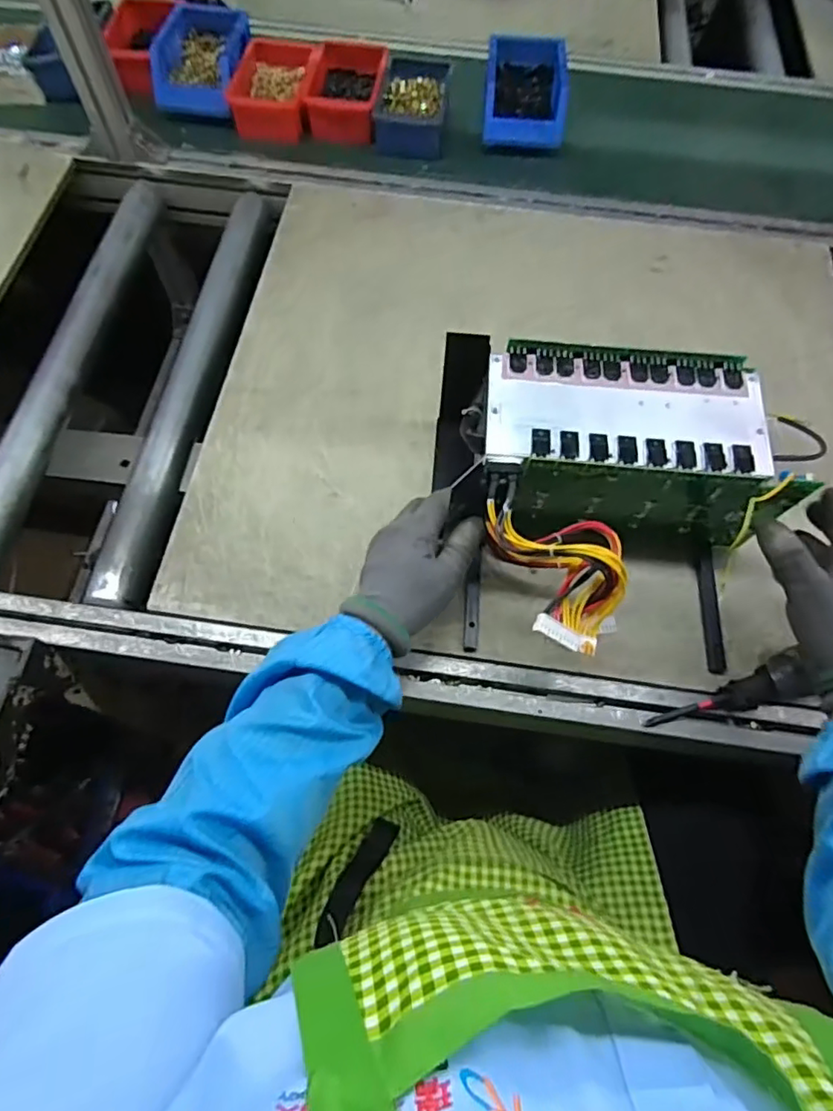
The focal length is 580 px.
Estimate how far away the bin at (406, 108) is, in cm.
80.8
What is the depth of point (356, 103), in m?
0.787
